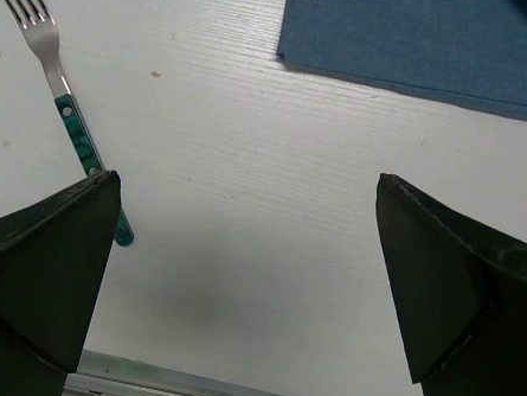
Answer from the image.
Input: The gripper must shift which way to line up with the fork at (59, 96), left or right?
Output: For the fork at (59, 96), it's left.
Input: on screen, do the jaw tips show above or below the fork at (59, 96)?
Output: In the picture, the jaw tips are below the fork at (59, 96).
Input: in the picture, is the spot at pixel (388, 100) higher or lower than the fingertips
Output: In the picture, the spot at pixel (388, 100) appears higher than the fingertips.
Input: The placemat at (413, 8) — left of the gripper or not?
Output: No
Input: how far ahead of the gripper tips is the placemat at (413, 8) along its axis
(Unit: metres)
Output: I'd say 0.197 m.
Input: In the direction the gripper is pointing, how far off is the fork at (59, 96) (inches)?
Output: Approximately 5.8 in.
